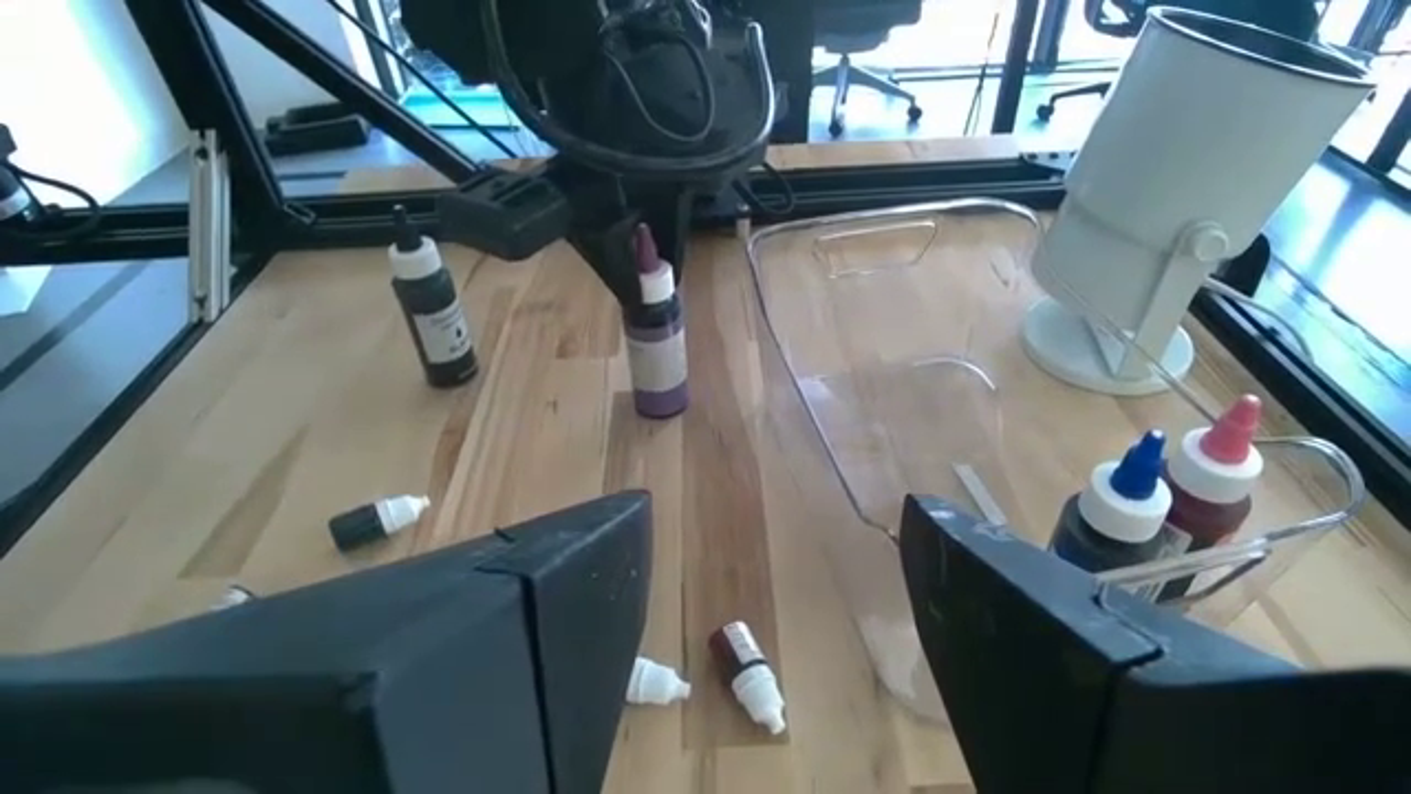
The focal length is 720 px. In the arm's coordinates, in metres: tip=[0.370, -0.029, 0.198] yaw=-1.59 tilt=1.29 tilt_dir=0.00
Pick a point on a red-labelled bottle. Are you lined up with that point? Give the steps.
Red-labelled bottle: at (1218, 462)
Where the gripper would land, going straight down: below the image
Gap right in the image ≈ 0.172 m
Gap up in the image ≈ 0.124 m
Image right, in the arm's axes = (cos(yaw), sin(yaw)) = (cos(-1.59), sin(-1.59)) = (-0.019, -1.000)
Image up, in the arm's axes = (-sin(yaw), cos(yaw)) = (1.000, -0.019)
Move = gap right × image right + gap up × image up = 0.172 × (-0.019, -1.000) + 0.124 × (1.000, -0.019) = (0.121, -0.174) m
Goal = tip + move = (0.370, -0.029) + (0.121, -0.174) = (0.491, -0.203) m
Distance to move = √(0.121² + (-0.174)²) = 0.212 m
Lined up (within 0.02 m)? 0.212 ≥ 0.02, so no
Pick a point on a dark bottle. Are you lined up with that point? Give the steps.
Dark bottle: at (424, 285)
Where the gripper would land, going straight down: below the image
Gap right in the image ≈ -0.196 m
Gap up in the image ≈ 0.309 m
Image right, in the arm's axes = (cos(yaw), sin(yaw)) = (cos(-1.59), sin(-1.59)) = (-0.019, -1.000)
Image up, in the arm's axes = (-sin(yaw), cos(yaw)) = (1.000, -0.019)
Move = gap right × image right + gap up × image up = -0.196 × (-0.019, -1.000) + 0.309 × (1.000, -0.019) = (0.313, 0.190) m
Goal = tip + move = (0.370, -0.029) + (0.313, 0.190) = (0.683, 0.161) m
Distance to move = √(0.313² + 0.190²) = 0.366 m
Lined up (within 0.02 m)? 0.366 ≥ 0.02, so no
